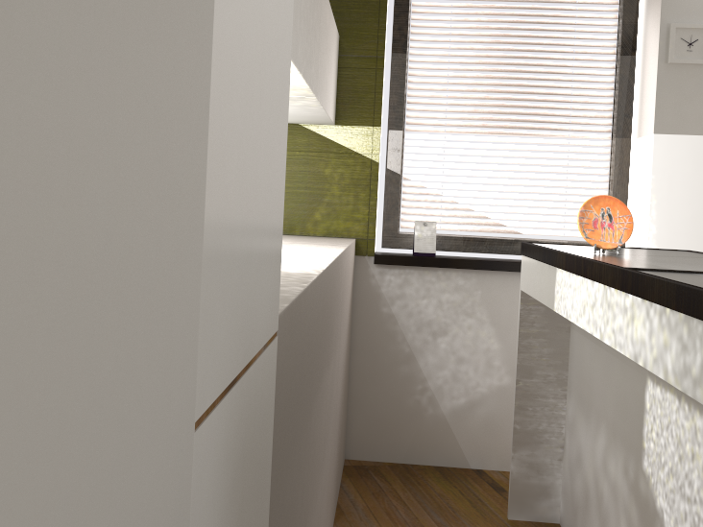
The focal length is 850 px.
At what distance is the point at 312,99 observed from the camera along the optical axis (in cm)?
312

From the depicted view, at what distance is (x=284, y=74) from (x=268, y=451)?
0.51 m

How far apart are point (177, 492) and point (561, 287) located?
2216mm

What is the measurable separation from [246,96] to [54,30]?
1.62 ft

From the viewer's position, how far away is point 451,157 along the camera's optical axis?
14.1 ft

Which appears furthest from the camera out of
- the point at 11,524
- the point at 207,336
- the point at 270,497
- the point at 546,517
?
the point at 546,517

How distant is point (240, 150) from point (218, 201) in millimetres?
109

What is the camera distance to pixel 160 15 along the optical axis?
1.66 ft

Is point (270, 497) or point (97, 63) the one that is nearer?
point (97, 63)

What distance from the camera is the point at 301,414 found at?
169 centimetres

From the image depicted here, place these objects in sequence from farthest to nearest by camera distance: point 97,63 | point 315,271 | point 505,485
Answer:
point 505,485 > point 315,271 > point 97,63

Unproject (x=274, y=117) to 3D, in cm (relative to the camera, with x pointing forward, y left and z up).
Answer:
(104, 10, 18)

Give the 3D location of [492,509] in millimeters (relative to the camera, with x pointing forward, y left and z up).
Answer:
(3663, -588, -1030)

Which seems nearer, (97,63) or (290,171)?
(97,63)

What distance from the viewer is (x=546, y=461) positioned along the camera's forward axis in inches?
139

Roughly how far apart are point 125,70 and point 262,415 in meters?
0.71

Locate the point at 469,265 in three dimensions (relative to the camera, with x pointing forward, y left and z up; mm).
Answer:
(4087, -558, -8)

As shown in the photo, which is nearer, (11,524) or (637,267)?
(11,524)

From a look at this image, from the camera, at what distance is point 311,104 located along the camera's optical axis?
3271mm

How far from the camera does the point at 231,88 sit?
0.76 m

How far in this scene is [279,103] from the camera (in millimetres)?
1089

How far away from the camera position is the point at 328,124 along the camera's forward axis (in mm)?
4077

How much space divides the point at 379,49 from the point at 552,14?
90 cm
